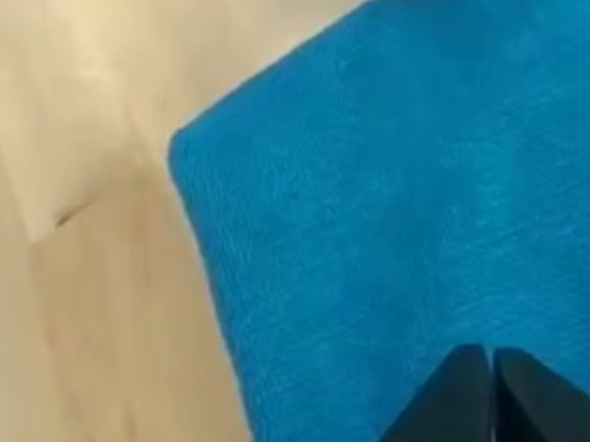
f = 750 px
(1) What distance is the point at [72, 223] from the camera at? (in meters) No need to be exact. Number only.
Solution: 0.22
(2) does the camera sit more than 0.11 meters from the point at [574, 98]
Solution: yes
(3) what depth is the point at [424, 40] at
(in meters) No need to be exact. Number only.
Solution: 0.18
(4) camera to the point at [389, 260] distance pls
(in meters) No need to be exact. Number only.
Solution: 0.17
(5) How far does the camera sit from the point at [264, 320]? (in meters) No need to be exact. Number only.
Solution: 0.18
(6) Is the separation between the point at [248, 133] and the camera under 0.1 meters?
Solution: no
